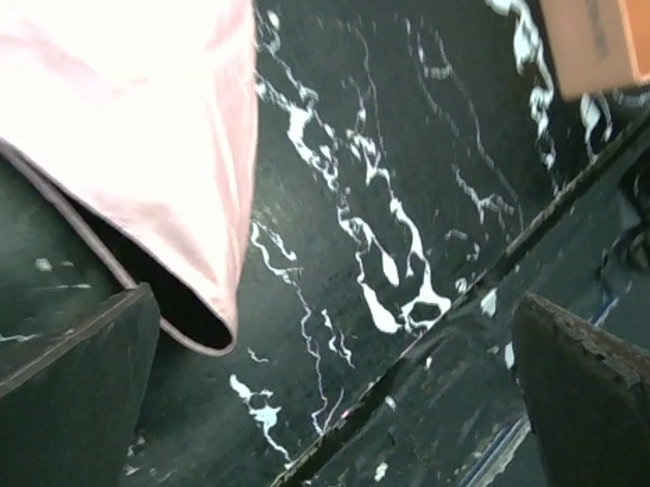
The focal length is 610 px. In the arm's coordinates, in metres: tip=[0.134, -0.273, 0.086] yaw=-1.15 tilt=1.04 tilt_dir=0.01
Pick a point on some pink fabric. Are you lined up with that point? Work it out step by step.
Pink fabric: pixel (27, 45)
Spot straight below the gripper: (209, 290)
Error right in the picture: about -0.064 m
Error up in the picture: about 0.064 m
Picture right, in the arm's axes = (cos(yaw), sin(yaw)) = (cos(-1.15), sin(-1.15)) = (0.408, -0.913)
Picture up, in the arm's axes = (-sin(yaw), cos(yaw)) = (0.913, 0.408)
Move = error right * picture right + error up * picture up = -0.064 * (0.408, -0.913) + 0.064 * (0.913, 0.408) = (0.032, 0.085) m
Target = tip + move = (0.134, -0.273) + (0.032, 0.085) = (0.166, -0.188) m
Length of the move = sqrt(0.032^2 + 0.085^2) = 0.091 m
Lined up (within 0.02 m)? 0.091 >= 0.02, so no
